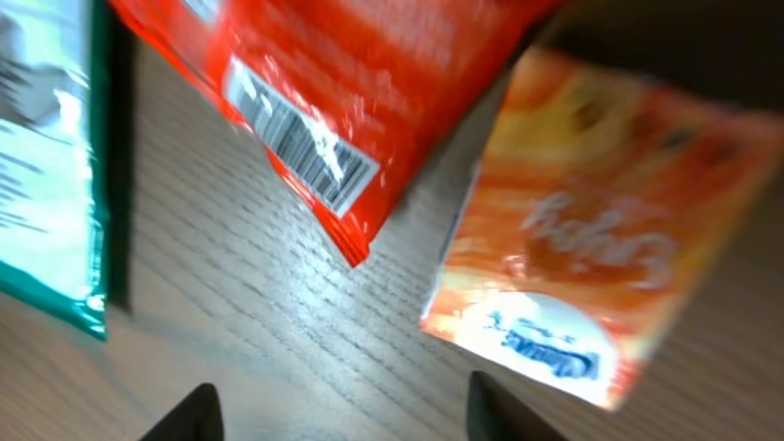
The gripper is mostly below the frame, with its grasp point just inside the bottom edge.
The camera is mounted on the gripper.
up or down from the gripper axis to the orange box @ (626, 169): Up.
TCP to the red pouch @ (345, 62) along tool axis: 47 millimeters.
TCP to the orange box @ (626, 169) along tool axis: 33 millimeters.
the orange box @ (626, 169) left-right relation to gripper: Right.
